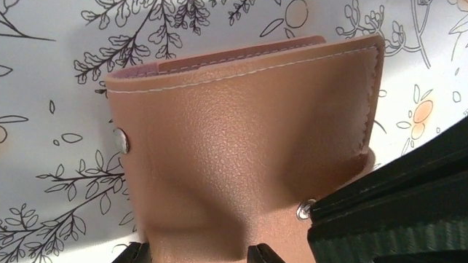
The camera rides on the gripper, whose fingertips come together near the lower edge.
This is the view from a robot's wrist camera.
To get the tool pointing straight at the metal stud at (121,143), which way do I go and by how much? In millimetres, please. A rough figure will do.
left 21, up 38
To get the tool pointing straight at the tan-brown holder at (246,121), which way do I go and by how much? In millimetres, please. A rough figure will do.
right 11, up 43
What distance separates the metal stud at (121,143) from the camera? In millimetres, please. A rough figure will do. Just the number.
81
Can you tell how far the tan-brown holder is from the camera? In millimetres, please. A rough figure will do. Just the number.
82
